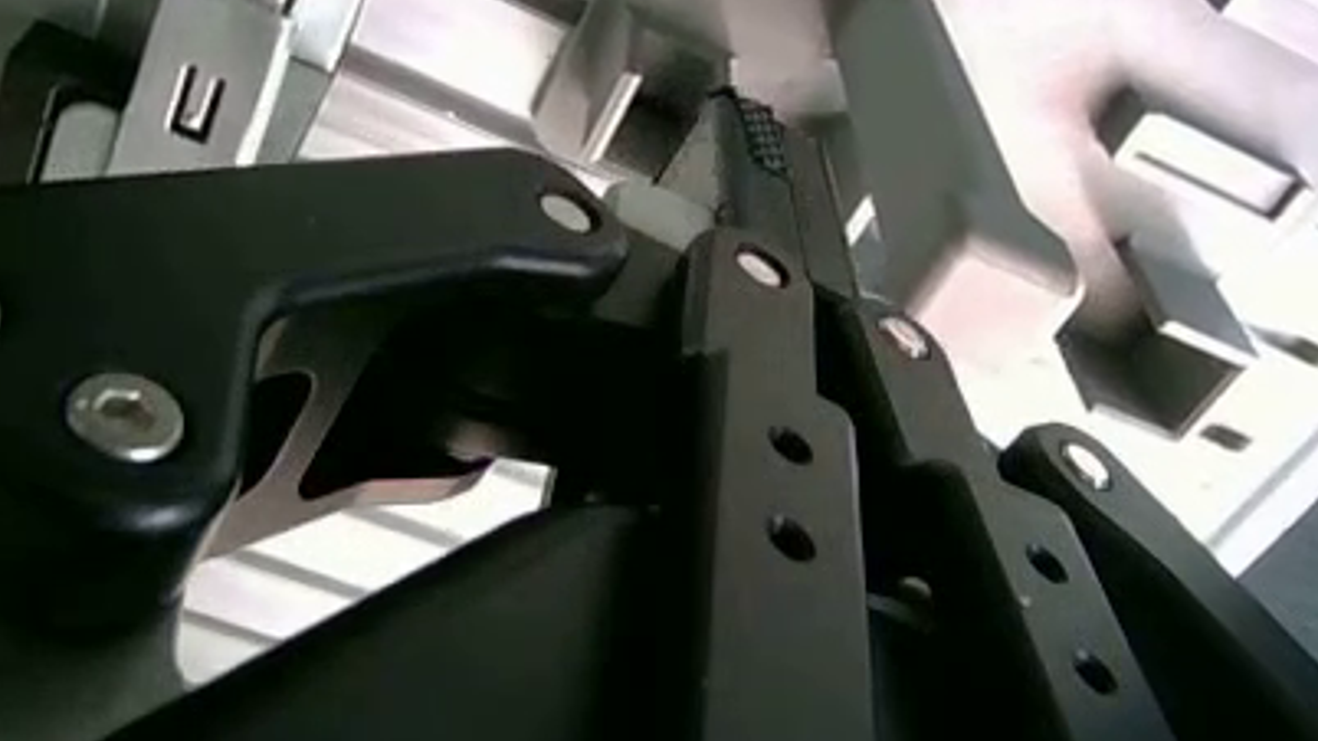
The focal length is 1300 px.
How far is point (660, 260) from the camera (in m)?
0.128
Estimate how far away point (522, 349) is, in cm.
11.3
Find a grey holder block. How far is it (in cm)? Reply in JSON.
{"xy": [1155, 375], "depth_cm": 38.9}
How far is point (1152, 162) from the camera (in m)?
0.353
